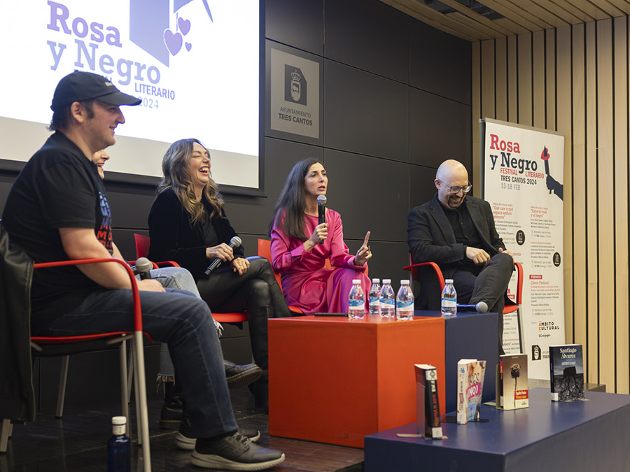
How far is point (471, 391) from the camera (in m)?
2.71
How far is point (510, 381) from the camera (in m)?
2.96
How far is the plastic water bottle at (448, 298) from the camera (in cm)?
337.5
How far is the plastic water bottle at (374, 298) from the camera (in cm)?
318.9
